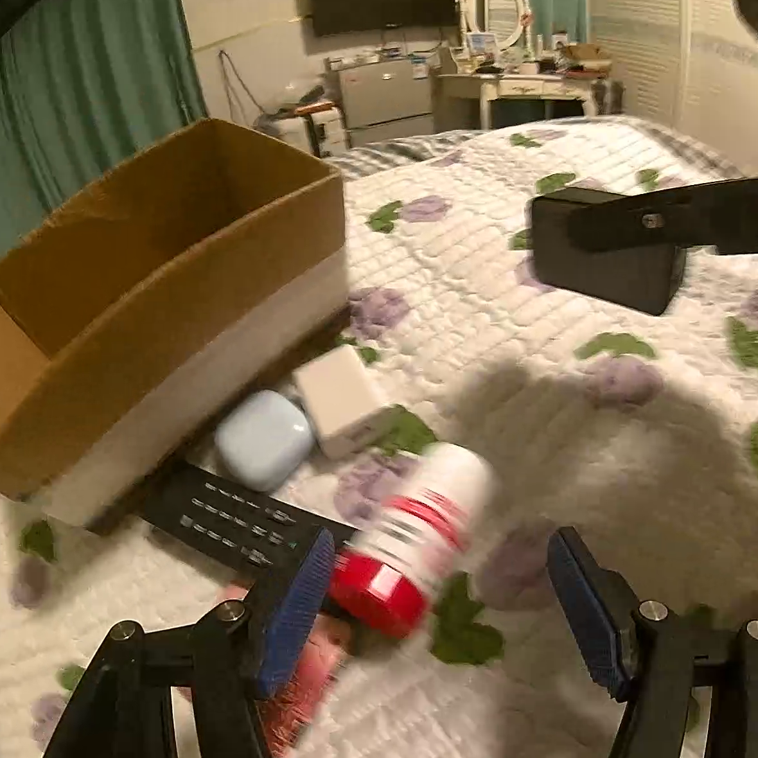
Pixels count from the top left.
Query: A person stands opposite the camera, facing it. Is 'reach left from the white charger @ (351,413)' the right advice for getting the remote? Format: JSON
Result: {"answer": "no"}
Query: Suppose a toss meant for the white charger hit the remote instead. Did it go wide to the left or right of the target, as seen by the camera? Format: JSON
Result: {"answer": "left"}
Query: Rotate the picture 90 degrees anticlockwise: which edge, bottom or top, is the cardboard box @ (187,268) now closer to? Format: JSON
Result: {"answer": "bottom"}
